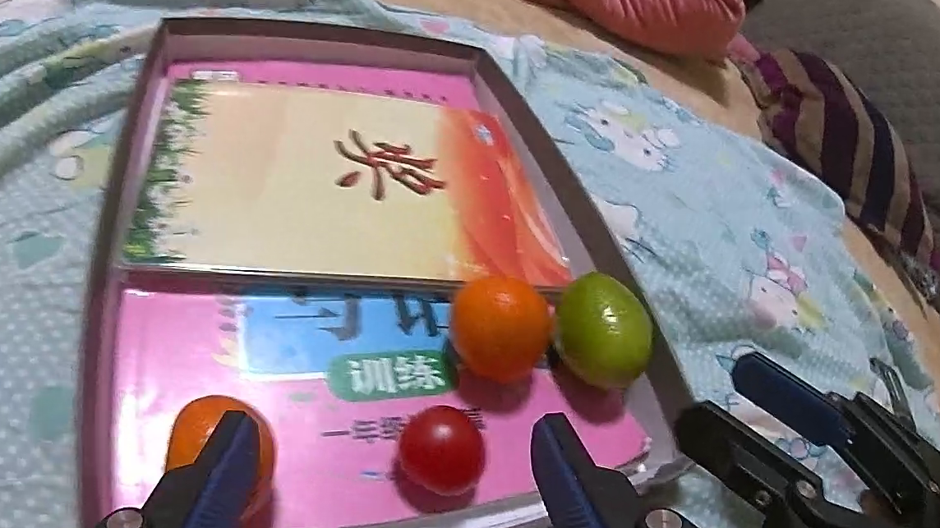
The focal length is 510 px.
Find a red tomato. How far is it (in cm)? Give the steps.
Location: (441, 451)
Edge pixels: (424, 487), (462, 412)
Size in pixels = sqrt((462 - 424)^2 + (487 - 412)^2) = 84 px
Physical size: about 2.7 cm
Distance = focal length * physical size / size in pixels = 510 * 2.7 / 84 = 16.4 cm
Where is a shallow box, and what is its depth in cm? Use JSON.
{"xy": [600, 254], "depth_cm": 24.5}
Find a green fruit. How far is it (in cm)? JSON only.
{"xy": [604, 332], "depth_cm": 19.5}
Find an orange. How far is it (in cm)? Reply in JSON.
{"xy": [194, 425], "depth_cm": 13.1}
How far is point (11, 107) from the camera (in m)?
0.21
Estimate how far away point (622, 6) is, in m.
0.58
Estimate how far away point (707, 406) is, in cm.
13.3
